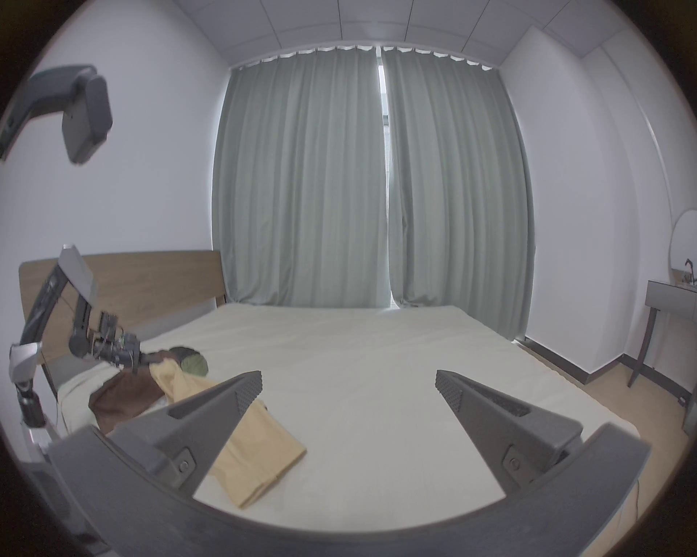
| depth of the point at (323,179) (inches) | 52.6 |
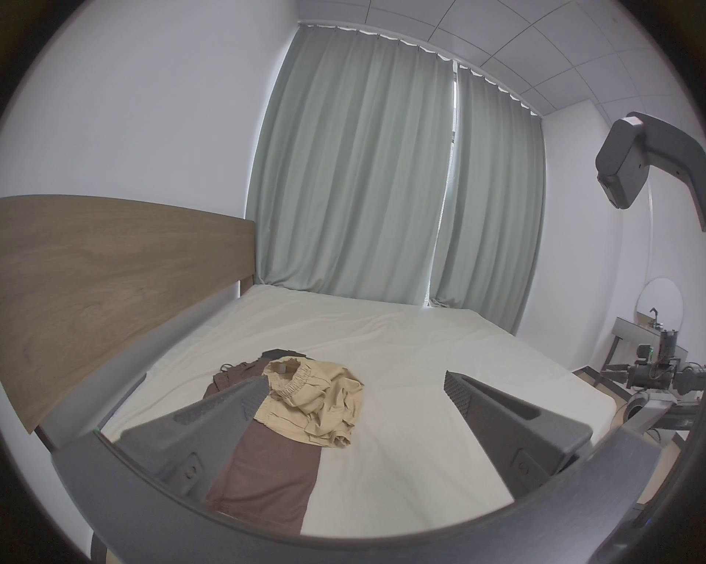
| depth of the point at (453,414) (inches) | 18.3 |
